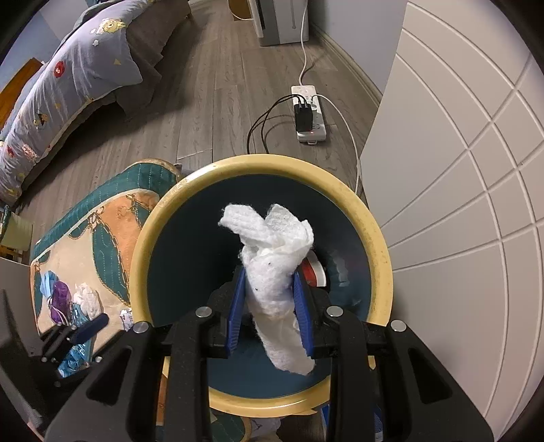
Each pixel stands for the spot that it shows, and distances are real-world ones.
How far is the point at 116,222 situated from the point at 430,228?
0.424 m

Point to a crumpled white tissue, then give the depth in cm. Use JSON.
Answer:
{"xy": [272, 272], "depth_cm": 10.6}

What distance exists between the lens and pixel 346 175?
1.550 feet

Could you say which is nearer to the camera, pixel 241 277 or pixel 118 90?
pixel 241 277

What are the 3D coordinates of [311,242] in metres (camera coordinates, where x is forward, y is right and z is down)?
(0.116, 0.024, 0.012)

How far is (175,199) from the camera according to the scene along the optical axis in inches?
8.08

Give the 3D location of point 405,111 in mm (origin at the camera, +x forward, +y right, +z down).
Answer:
(210, 184, -152)

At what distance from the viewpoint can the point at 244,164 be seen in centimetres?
20.3

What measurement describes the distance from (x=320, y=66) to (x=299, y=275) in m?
0.835

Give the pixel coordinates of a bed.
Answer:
(68, 78)

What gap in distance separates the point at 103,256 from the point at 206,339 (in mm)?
266

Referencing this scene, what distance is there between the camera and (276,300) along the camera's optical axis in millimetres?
107

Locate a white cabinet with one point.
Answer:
[459,170]

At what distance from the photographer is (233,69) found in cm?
67.9

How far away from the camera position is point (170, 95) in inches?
26.98

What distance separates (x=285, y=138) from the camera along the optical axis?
0.527 m

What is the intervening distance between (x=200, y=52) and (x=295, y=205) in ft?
3.666

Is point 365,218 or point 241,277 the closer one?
point 241,277

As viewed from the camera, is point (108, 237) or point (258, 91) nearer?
point (108, 237)

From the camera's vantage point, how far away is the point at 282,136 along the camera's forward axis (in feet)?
1.740
